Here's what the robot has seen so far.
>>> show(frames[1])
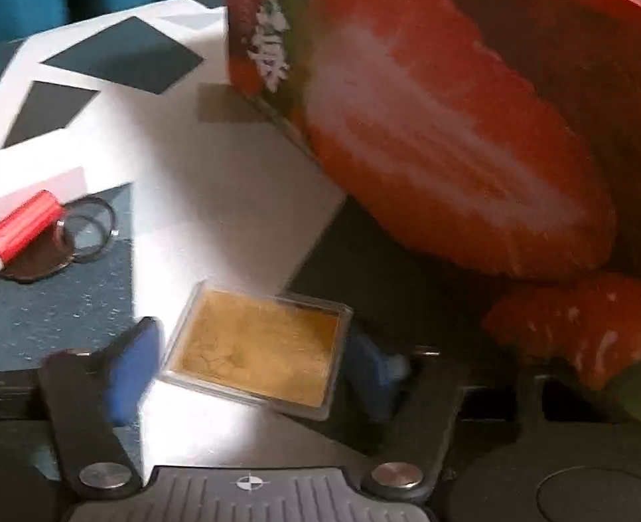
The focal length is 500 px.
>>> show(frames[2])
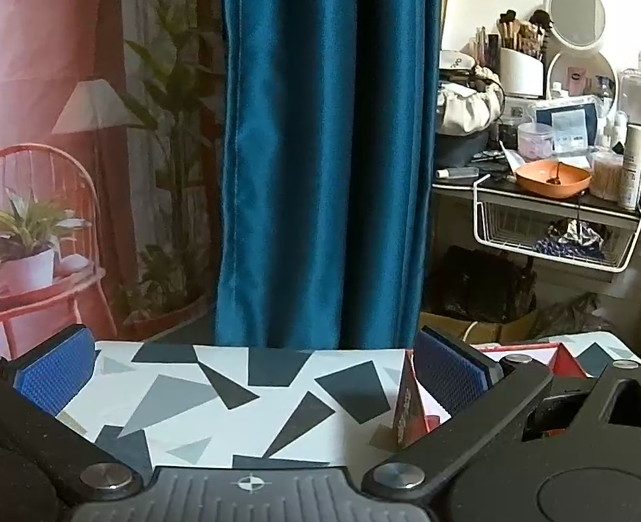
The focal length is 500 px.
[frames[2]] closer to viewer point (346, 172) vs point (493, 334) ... point (346, 172)
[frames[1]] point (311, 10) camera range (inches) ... 7
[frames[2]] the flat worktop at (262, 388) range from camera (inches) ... 28
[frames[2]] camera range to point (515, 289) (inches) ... 49
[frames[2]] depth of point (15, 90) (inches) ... 33
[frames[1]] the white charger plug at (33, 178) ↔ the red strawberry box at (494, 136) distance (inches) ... 7
